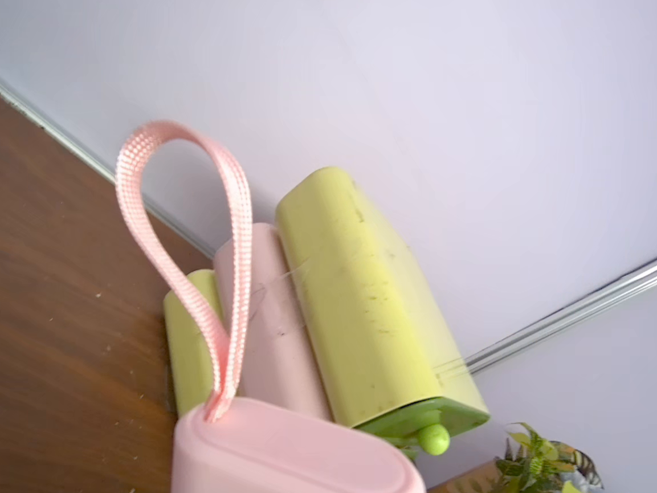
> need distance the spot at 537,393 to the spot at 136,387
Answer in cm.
Approx. 74.8 cm
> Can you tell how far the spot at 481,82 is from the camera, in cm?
Approx. 52.7 cm
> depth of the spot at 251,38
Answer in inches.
Approx. 17.6 in
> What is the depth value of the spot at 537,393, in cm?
Approx. 76.5 cm
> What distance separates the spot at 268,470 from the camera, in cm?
Approx. 6.3 cm
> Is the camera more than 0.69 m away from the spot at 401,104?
Nope
